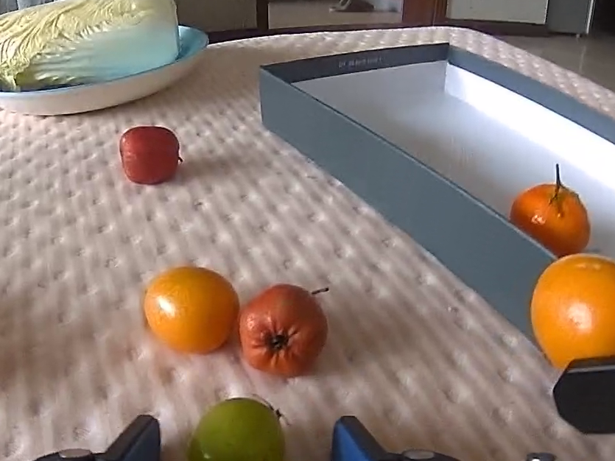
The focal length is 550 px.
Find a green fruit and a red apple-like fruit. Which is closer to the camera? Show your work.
Green fruit: at (236, 456), depth ≈ 14.5 cm
Red apple-like fruit: at (283, 329), depth ≈ 17.9 cm
Comparison: 14.5 < 17.9
Closer to the camera: green fruit
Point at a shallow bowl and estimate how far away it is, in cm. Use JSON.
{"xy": [102, 93], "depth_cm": 37.0}
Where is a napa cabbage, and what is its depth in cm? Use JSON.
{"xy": [73, 34], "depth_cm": 38.4}
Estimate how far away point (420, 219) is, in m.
0.241
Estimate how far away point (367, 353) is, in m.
0.200
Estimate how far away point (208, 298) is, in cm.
19.2
